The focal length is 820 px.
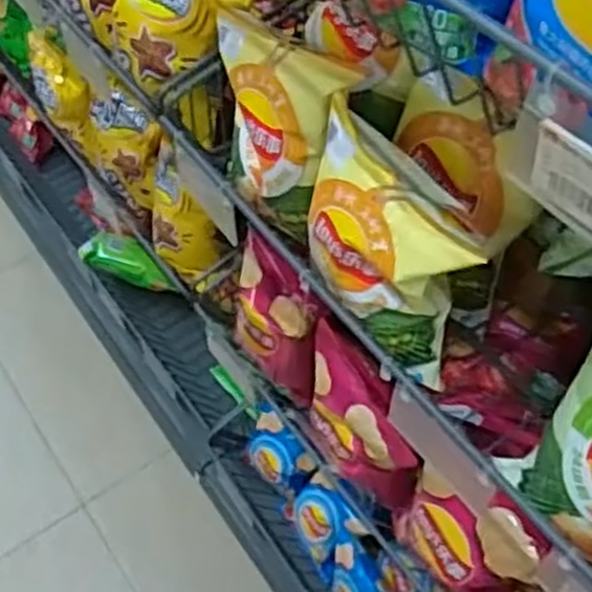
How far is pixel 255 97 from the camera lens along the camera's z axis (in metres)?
0.676

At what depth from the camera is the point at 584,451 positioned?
549 mm

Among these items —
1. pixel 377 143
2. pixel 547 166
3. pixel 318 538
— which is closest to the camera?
pixel 547 166

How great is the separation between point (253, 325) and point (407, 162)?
0.355 meters

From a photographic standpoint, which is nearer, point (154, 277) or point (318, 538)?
point (318, 538)

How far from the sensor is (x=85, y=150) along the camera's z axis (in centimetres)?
109.6

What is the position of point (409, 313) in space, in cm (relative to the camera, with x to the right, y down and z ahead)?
(8.5, 1.3, 63.0)

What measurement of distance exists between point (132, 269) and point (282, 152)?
0.761 m

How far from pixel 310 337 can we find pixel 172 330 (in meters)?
0.573

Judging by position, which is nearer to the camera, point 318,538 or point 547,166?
point 547,166

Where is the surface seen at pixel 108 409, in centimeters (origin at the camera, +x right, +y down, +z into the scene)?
(-33.7, 20.3, 146.0)

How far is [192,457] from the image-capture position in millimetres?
1273

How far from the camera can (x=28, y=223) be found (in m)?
1.570

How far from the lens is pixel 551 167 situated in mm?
356

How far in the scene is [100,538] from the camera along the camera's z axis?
1.377 m

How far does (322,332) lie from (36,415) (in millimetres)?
828

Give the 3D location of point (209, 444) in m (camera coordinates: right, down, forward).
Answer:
(-0.132, 0.223, 1.233)

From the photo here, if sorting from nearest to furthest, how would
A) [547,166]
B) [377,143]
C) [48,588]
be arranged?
[547,166], [377,143], [48,588]

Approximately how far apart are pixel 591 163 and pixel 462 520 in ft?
1.585

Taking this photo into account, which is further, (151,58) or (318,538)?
(318,538)

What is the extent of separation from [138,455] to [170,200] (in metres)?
0.616

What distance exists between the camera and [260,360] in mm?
944

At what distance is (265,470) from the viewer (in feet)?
3.971
